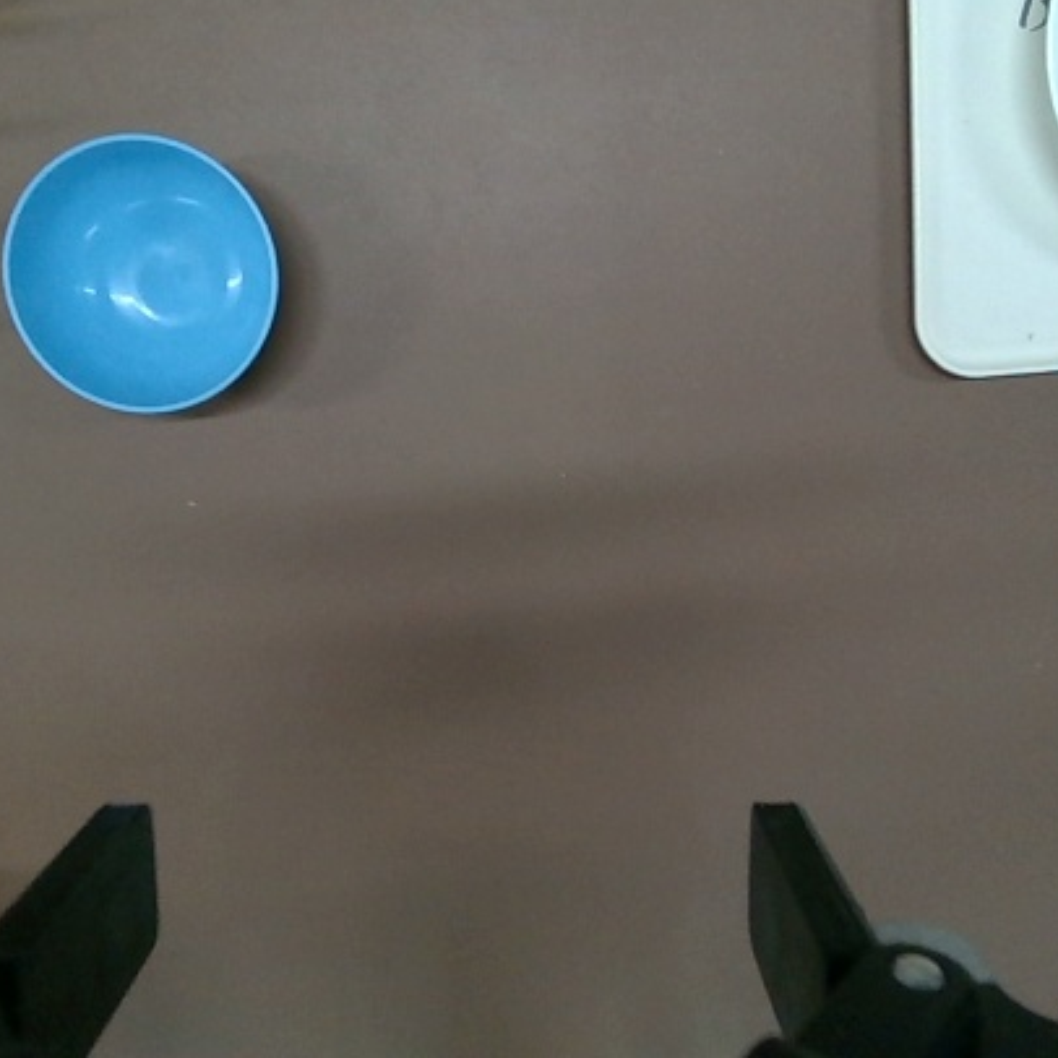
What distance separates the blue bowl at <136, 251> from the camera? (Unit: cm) 52.4cm
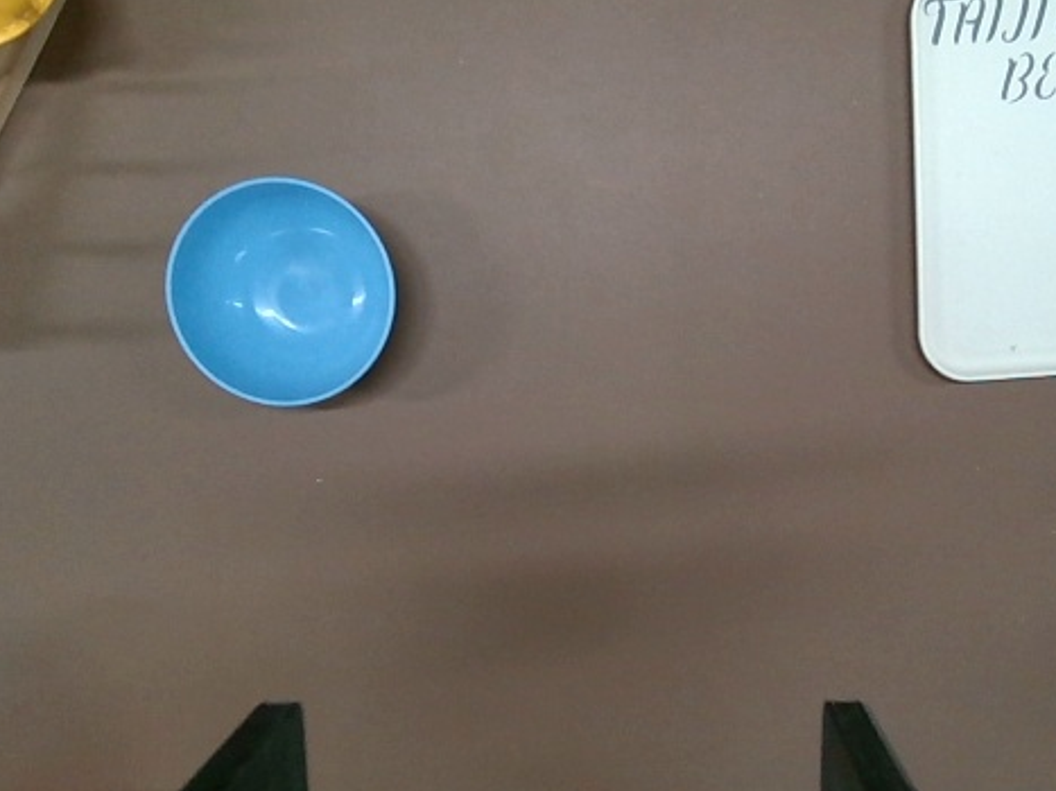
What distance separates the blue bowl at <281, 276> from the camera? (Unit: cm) 55.0cm
